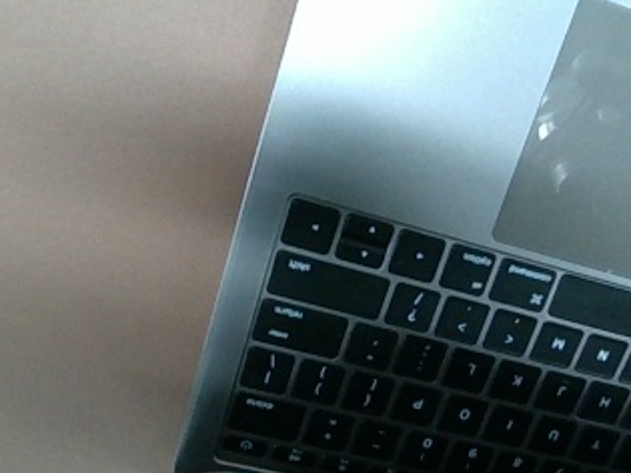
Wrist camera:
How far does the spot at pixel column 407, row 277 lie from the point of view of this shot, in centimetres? 26.8
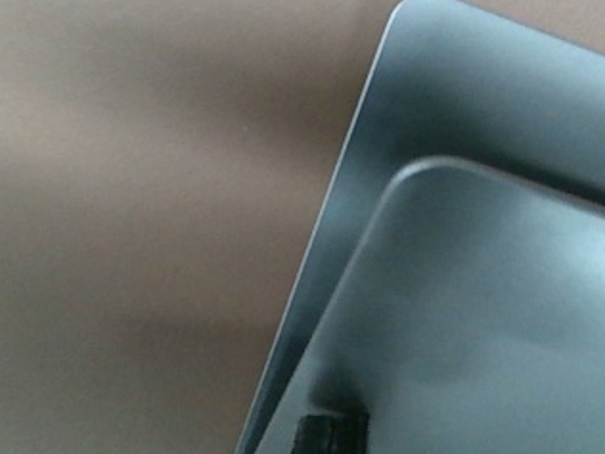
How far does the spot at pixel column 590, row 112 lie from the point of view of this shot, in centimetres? 18.6
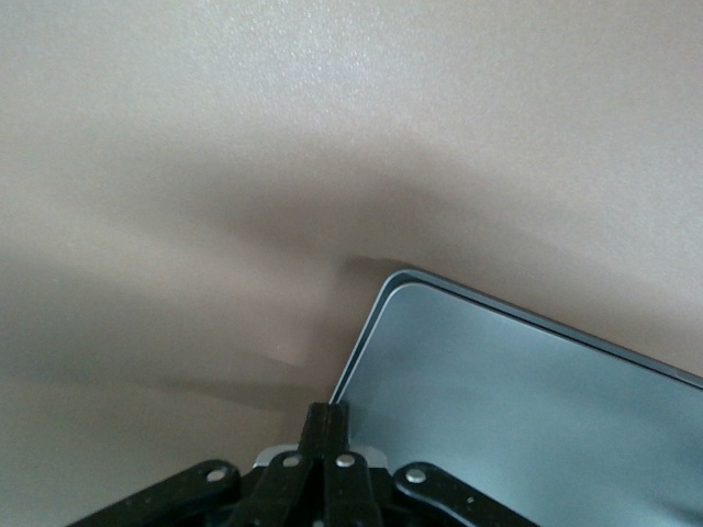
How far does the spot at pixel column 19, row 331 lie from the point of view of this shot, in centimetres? 15.5
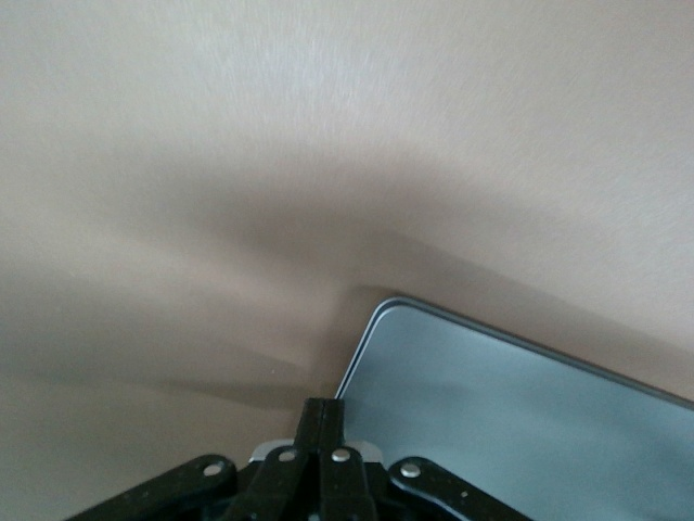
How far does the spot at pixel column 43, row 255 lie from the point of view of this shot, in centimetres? 14.8
